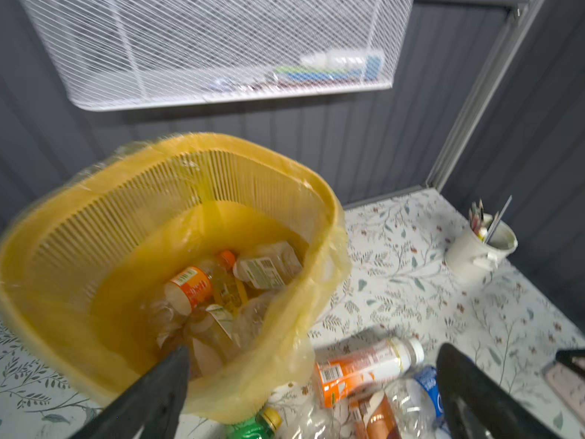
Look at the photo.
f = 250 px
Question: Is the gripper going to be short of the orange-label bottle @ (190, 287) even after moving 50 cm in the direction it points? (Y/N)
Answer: N

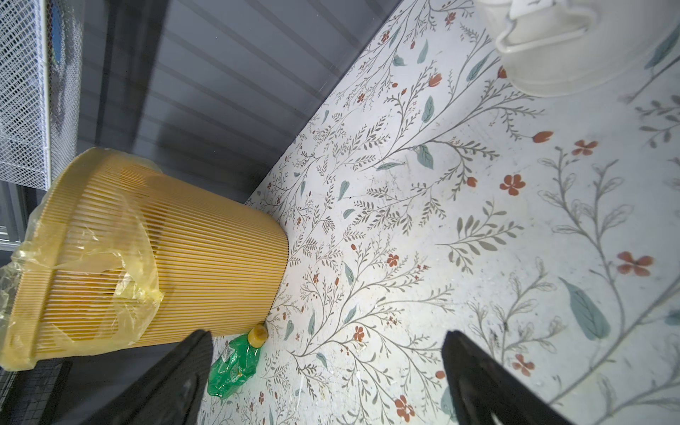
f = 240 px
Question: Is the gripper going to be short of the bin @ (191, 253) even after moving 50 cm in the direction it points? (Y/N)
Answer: N

